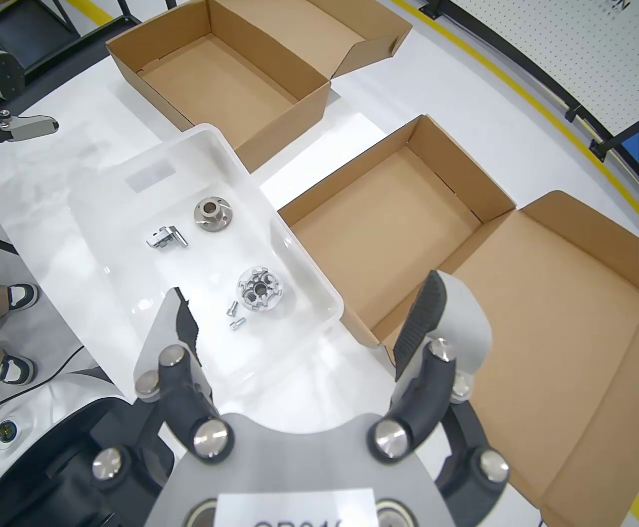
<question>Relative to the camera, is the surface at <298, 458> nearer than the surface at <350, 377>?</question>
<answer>yes</answer>
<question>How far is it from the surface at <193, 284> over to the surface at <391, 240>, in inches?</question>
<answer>roughly 12.2 in</answer>
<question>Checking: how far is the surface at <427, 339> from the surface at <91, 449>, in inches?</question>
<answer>roughly 32.3 in</answer>
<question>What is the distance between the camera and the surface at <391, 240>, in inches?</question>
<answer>roughly 15.4 in</answer>
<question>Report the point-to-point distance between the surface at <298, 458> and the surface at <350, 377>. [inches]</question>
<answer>roughly 12.1 in</answer>
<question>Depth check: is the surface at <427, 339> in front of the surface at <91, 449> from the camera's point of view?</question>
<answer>yes</answer>
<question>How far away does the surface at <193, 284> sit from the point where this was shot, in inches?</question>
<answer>roughly 13.4 in</answer>
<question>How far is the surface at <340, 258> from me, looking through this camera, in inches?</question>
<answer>roughly 14.7 in</answer>
